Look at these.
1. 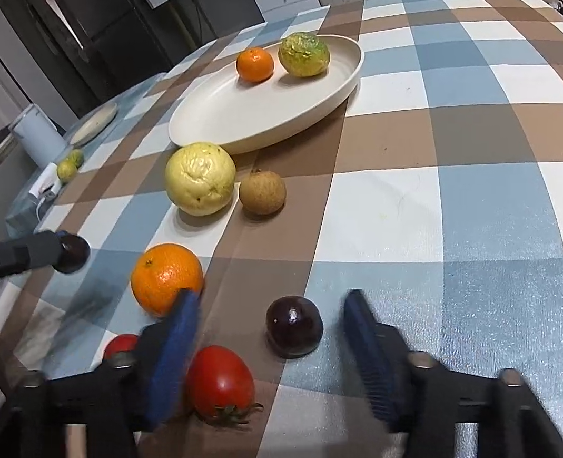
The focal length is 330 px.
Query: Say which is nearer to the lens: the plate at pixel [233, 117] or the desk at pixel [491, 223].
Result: desk
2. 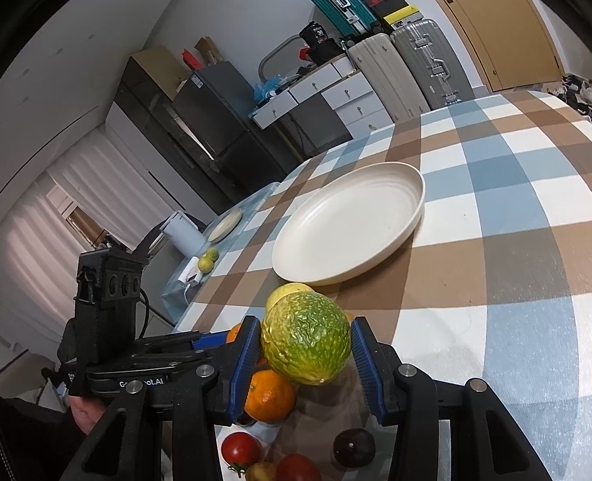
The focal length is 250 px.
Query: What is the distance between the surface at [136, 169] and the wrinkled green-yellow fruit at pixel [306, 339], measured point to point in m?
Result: 4.019
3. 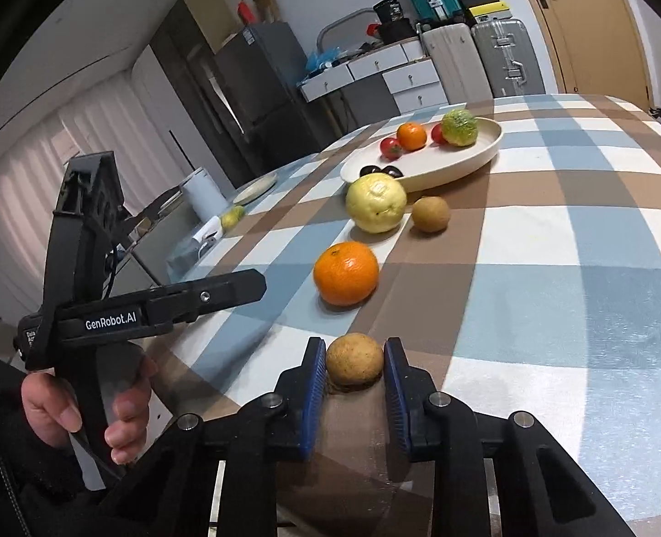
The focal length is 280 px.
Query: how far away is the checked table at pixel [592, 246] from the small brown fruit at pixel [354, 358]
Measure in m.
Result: 0.156
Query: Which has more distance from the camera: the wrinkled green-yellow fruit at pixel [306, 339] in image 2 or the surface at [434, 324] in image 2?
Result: surface at [434, 324] in image 2
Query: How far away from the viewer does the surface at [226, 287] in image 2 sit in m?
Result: 0.398
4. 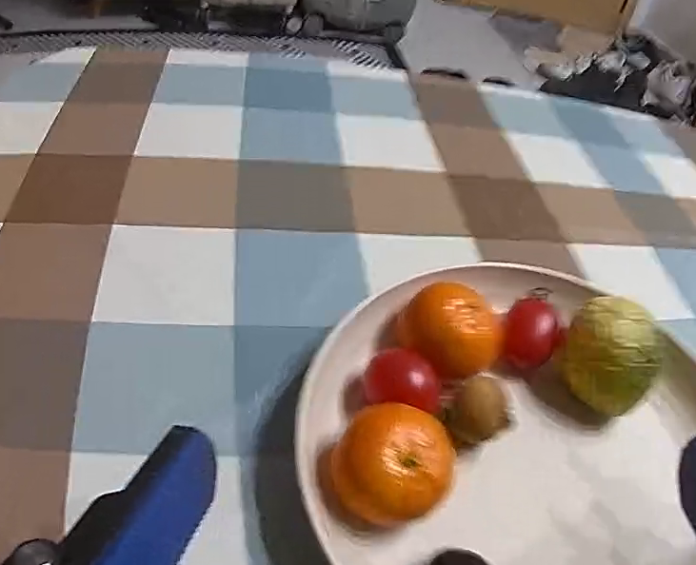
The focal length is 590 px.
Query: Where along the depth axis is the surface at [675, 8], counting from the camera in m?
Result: 2.105
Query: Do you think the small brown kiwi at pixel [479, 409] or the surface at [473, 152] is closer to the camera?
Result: small brown kiwi at pixel [479, 409]
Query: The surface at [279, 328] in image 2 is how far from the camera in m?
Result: 0.106
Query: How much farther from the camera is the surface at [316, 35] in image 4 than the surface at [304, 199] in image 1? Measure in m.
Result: 1.459
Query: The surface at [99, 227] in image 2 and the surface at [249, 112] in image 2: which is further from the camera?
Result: surface at [99, 227] in image 2
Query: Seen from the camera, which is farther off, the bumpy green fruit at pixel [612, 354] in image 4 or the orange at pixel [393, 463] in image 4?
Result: bumpy green fruit
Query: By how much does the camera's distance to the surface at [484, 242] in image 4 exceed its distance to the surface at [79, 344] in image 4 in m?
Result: 0.094
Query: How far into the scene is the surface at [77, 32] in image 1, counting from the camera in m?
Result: 1.810
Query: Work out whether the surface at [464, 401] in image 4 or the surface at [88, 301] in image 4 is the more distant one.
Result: surface at [88, 301] in image 4
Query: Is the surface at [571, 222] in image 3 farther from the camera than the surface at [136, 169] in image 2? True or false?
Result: false
